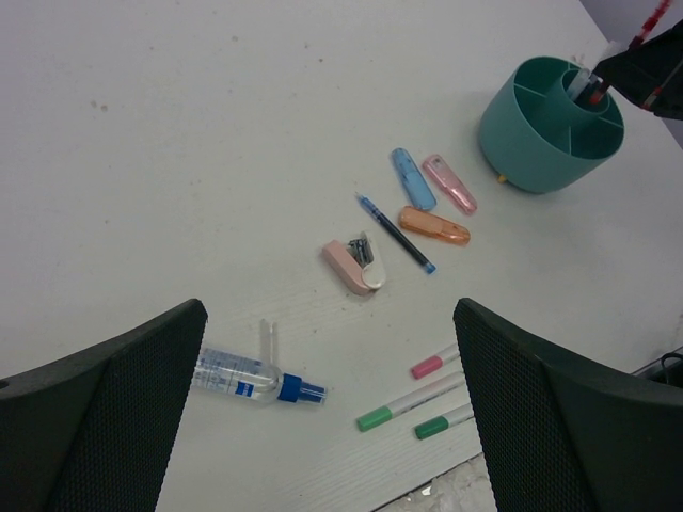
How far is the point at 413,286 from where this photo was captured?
44.4 centimetres

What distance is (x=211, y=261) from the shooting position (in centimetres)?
40.0

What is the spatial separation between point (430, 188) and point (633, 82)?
0.22m

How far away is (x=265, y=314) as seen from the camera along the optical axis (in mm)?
395

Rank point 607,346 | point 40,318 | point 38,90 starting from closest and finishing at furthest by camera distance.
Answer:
1. point 40,318
2. point 38,90
3. point 607,346

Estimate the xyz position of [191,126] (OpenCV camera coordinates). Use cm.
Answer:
(-17.0, -14.4, 44.9)

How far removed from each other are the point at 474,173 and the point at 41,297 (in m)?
0.48

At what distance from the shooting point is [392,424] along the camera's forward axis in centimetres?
38.6

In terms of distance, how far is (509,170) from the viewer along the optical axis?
19.62 inches

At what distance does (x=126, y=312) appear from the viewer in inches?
14.37

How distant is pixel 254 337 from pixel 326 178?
0.19 metres

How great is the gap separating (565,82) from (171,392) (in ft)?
1.64

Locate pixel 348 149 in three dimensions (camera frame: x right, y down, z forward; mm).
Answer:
(0, -128, 489)

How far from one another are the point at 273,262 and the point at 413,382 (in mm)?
181

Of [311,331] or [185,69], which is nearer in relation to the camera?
[311,331]

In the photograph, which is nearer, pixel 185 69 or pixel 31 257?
pixel 31 257

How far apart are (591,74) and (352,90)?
26.7cm

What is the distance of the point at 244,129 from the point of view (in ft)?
1.52

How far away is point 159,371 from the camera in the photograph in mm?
114

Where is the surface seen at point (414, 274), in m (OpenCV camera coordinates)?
(0.072, 0.017, 0.450)

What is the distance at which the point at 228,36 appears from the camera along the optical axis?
1.664 ft

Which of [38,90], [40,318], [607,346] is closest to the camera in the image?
[40,318]
